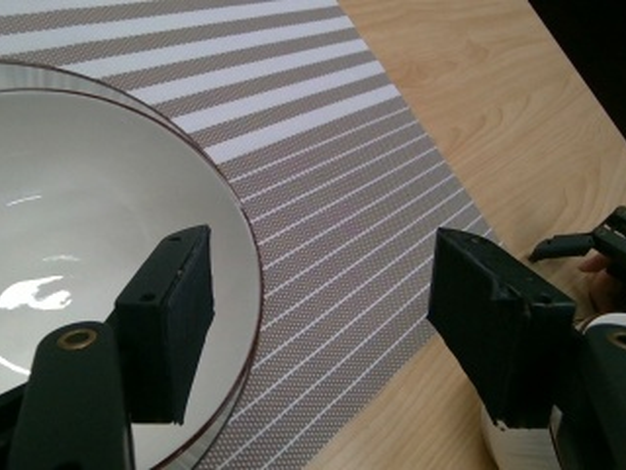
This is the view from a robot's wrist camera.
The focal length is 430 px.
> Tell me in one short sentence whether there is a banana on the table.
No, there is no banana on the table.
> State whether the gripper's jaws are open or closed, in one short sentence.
The gripper's jaws are open.
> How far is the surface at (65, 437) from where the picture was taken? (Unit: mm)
The surface at (65, 437) is at a depth of 48 mm.
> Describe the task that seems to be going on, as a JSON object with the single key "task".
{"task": "handling tableware at a table"}
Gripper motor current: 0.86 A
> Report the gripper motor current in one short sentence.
The gripper motor current is 0.86 A.
